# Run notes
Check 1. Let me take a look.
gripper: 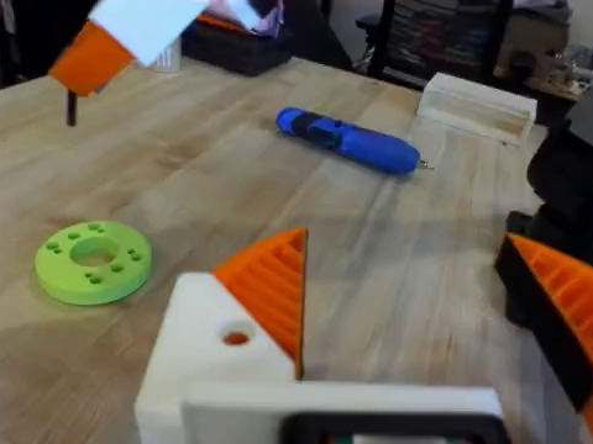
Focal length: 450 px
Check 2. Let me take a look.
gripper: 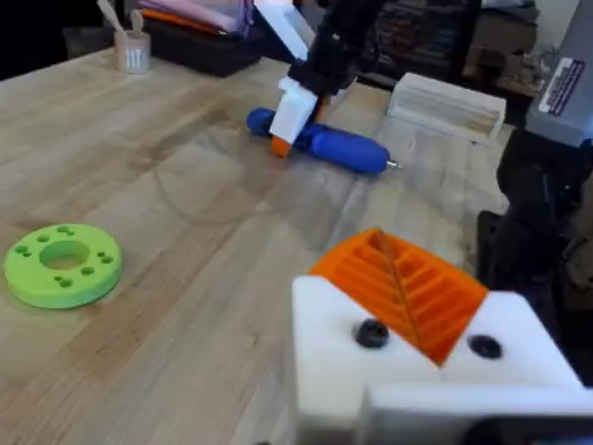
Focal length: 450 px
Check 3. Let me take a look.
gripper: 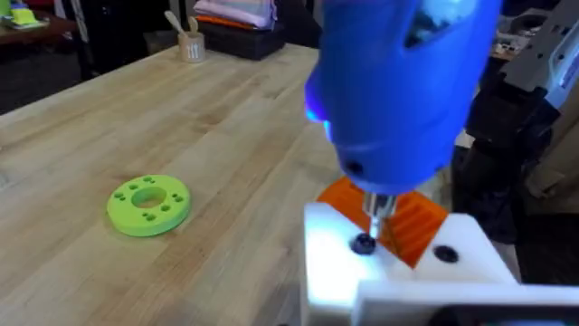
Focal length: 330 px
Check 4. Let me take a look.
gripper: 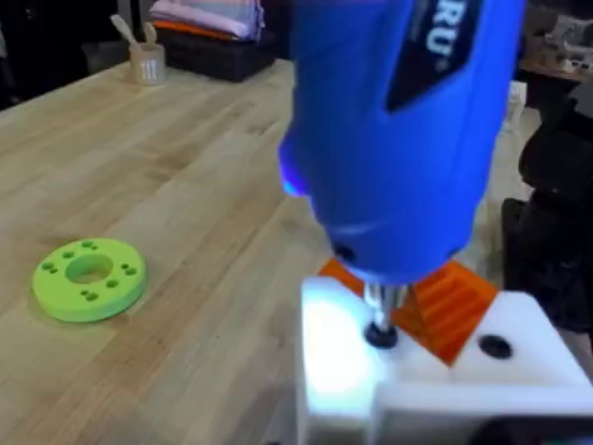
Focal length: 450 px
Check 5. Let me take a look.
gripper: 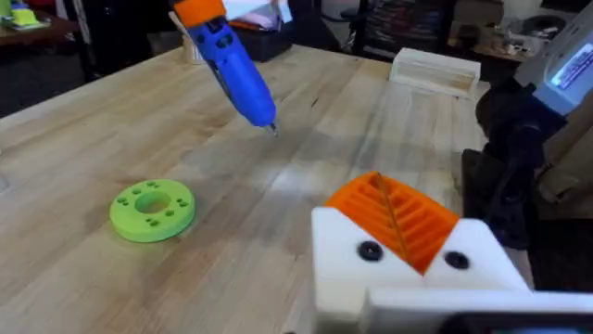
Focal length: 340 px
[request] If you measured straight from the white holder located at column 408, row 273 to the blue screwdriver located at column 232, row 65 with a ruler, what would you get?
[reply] Around 0.293 meters.
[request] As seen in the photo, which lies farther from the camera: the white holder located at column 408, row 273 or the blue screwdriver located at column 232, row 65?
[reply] The blue screwdriver.
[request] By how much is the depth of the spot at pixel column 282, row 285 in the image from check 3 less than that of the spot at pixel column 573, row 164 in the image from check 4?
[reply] 0.074 meters.
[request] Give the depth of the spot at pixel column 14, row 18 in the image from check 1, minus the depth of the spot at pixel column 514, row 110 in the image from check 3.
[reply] 1.961 meters.
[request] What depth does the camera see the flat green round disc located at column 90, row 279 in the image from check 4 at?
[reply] Around 0.383 meters.
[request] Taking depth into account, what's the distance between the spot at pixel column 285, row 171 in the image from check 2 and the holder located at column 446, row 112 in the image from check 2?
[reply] Around 0.378 meters.
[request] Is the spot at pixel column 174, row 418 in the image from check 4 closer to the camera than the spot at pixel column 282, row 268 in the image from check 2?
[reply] Yes.
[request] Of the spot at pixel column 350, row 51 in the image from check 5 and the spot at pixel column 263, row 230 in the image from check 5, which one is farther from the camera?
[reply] The spot at pixel column 350, row 51 in the image from check 5.
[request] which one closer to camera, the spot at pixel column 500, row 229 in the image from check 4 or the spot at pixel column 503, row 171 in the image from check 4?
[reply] The spot at pixel column 500, row 229 in the image from check 4.
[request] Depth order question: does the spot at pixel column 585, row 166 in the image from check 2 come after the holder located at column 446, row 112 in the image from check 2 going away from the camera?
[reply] No.
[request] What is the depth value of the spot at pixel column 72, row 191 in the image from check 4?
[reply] Around 0.497 meters.
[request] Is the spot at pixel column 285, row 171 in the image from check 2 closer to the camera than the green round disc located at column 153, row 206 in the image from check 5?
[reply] No.
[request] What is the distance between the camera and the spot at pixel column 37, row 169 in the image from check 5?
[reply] Around 0.445 meters.
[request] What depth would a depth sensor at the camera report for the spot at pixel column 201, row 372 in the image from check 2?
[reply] Around 0.320 meters.
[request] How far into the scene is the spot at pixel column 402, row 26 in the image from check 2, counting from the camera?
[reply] Around 1.713 meters.
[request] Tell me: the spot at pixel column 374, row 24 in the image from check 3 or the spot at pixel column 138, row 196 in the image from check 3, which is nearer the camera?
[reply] The spot at pixel column 374, row 24 in the image from check 3.
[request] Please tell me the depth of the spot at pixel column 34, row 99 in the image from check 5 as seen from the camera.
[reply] Around 2.427 meters.
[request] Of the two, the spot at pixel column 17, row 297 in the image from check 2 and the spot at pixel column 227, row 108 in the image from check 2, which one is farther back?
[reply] The spot at pixel column 227, row 108 in the image from check 2.
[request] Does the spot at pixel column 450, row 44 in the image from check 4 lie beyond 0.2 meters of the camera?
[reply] No.
